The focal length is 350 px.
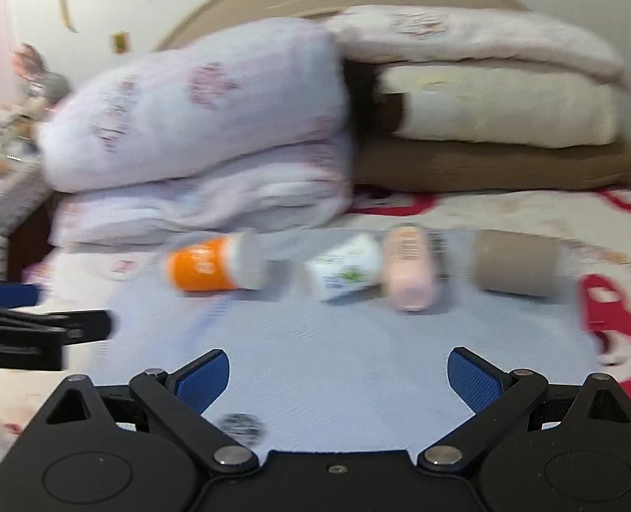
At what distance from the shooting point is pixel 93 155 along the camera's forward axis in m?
0.55

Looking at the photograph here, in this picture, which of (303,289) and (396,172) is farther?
(396,172)

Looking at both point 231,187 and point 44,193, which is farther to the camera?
point 44,193

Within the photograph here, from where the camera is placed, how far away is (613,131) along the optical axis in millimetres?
484

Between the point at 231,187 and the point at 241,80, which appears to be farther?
the point at 231,187

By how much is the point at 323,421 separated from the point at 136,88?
59.9cm

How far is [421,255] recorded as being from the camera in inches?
15.90

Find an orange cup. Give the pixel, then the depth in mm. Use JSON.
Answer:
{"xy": [214, 266], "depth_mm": 448}

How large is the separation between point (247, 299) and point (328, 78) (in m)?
0.35

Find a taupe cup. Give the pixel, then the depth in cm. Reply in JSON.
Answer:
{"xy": [516, 263], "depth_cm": 36.2}

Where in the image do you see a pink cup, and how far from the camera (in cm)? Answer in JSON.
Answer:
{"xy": [408, 273], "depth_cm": 38.4}

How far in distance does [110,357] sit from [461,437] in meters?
0.49

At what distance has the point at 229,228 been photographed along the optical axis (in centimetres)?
62.6

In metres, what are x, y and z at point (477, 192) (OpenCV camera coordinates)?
(0.316, -0.127, 0.641)

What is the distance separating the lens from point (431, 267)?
399mm

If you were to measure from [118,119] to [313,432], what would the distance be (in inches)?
22.85

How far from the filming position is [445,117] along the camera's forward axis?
0.56 m

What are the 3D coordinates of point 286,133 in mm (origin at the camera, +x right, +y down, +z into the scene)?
(-49, -197, 549)

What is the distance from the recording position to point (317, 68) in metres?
0.48

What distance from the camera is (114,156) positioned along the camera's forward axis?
1.816ft
